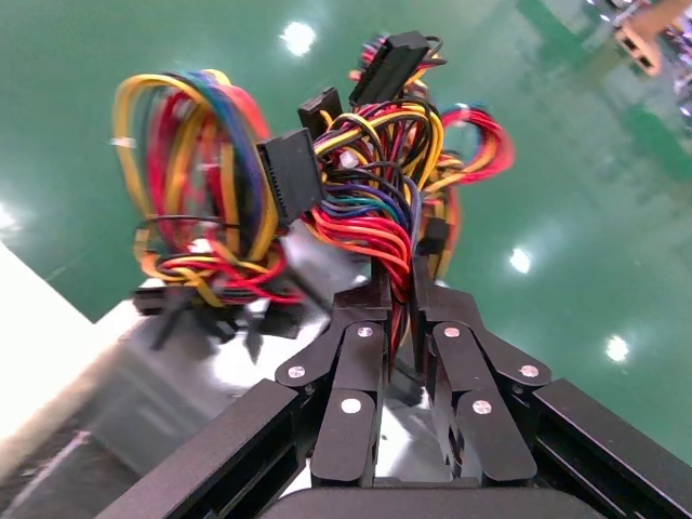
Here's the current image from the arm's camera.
**Question:** Depth check: which is nearer the camera, the point at [215, 345] or the point at [602, 482]? Reply in plain English.
**Answer:** For the point at [215, 345] versus the point at [602, 482], closer to the camera is the point at [602, 482].

**Question:** So which is further, the point at [189, 84] or the point at [260, 94]? Reply in plain English.
**Answer:** Seen from the camera, of the point at [189, 84] and the point at [260, 94] the further one is the point at [260, 94].

**Question:** Which one is more distant from the lens: the point at [27, 351] or the point at [255, 297]? Reply in plain English.
**Answer:** As for the point at [27, 351] and the point at [255, 297], the farther away is the point at [27, 351].

**Question:** Under 97 mm from the camera, the point at [253, 138]?
**Answer:** no

**Question:** If you measured straight from the point at [260, 94] to the point at [27, 351] with a ruler, what would you get? Reply in plain English.
**Answer:** The vector from the point at [260, 94] to the point at [27, 351] has a length of 1425 mm.

